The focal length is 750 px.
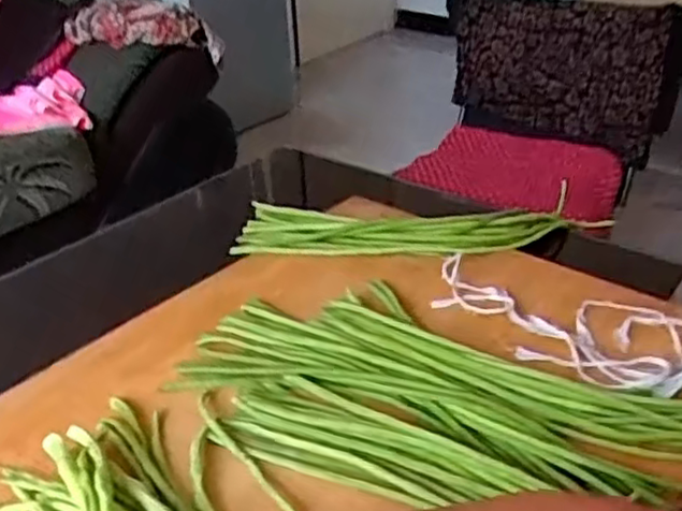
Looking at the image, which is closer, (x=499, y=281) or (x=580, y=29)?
(x=499, y=281)

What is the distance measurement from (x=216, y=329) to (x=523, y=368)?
0.889ft

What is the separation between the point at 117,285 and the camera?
3.567 ft

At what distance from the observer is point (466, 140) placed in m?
1.478

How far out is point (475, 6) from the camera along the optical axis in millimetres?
1587

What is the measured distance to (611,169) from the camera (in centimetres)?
142.1

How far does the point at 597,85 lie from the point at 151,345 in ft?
3.693

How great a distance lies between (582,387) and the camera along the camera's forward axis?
0.594m

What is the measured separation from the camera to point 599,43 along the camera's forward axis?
1.487m

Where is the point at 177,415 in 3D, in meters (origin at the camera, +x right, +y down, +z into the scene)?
(-0.128, 0.126, 0.595)

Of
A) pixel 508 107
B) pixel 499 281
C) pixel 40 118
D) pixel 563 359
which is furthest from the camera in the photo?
pixel 508 107

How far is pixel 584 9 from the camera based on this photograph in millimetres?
1550

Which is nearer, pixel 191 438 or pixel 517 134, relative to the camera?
pixel 191 438

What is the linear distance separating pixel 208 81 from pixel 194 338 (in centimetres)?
92.0

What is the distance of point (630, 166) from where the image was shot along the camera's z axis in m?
1.442

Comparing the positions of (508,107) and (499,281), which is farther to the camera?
(508,107)

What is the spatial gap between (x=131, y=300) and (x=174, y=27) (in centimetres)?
56.7

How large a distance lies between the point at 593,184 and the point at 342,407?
3.304ft

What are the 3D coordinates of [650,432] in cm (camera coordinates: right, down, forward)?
(22.9, 13.1, 55.3)

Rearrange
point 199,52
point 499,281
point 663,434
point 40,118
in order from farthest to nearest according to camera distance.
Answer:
1. point 199,52
2. point 40,118
3. point 499,281
4. point 663,434

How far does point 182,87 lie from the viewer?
1453 mm

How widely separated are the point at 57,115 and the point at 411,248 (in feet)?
2.574

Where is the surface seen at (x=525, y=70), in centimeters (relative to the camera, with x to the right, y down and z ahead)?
(37.3, -37.3, 151.4)
